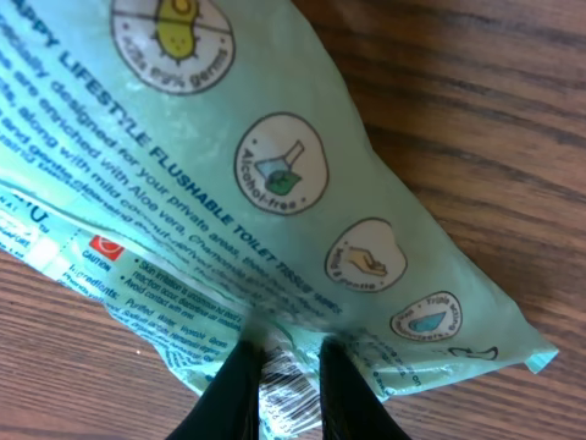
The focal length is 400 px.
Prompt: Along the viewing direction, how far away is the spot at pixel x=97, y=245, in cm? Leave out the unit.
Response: 7.3

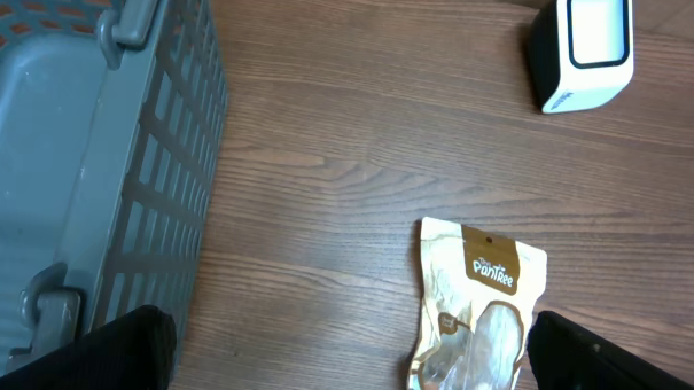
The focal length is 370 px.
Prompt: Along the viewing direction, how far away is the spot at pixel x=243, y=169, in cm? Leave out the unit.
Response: 40.7

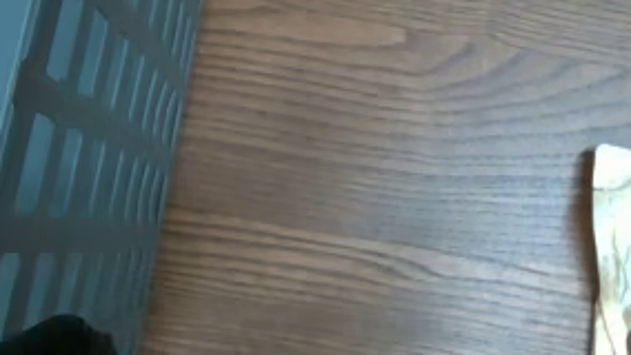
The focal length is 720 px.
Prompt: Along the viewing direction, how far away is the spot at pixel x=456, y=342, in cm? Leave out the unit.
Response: 39.1

